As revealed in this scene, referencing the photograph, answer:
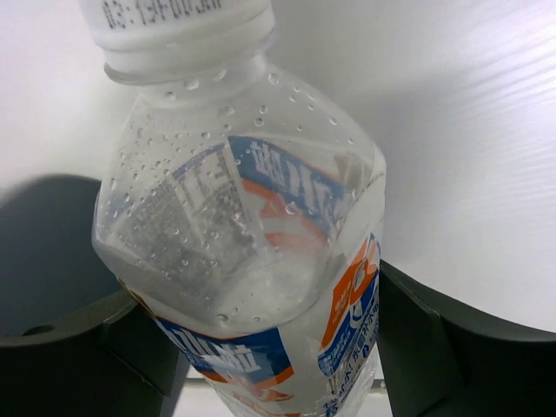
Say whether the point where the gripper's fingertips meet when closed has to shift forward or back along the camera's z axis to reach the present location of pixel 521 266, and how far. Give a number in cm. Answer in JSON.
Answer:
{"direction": "forward", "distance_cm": 2.0}

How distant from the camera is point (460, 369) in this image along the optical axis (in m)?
0.064

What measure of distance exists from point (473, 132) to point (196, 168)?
10.5 cm

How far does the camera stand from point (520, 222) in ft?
0.498

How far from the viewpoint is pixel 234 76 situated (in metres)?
0.121

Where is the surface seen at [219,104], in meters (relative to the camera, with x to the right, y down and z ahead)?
(-0.024, -0.039, 0.124)

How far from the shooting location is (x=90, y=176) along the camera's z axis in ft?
0.635

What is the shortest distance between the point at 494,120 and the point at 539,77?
0.059 feet

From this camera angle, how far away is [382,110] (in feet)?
0.431

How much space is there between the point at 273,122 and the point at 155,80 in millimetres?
44

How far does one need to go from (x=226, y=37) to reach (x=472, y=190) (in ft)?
0.382

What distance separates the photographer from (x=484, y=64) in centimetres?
11.3

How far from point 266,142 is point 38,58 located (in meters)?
0.113

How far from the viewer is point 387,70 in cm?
12.1

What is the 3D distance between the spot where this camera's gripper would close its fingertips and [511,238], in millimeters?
110

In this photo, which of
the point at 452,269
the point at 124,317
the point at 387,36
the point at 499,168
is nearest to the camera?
the point at 124,317

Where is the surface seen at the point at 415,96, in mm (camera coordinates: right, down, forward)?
(48, -43, 125)

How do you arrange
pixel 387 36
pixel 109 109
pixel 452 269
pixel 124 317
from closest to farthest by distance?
pixel 124 317, pixel 387 36, pixel 109 109, pixel 452 269

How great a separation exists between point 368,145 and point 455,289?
0.355ft

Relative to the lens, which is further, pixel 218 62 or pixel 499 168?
pixel 499 168

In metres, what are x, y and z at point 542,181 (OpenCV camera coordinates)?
(0.104, -0.013, 0.136)

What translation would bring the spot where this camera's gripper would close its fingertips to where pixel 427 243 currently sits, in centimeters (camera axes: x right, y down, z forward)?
(7.6, -0.6, 2.4)

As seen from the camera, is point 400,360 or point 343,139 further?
point 343,139

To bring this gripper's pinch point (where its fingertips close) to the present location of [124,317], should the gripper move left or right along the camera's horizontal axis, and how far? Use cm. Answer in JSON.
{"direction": "left", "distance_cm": 3.5}

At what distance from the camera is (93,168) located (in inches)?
7.42

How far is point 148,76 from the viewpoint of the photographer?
0.392 feet

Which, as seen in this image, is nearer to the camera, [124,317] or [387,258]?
[124,317]
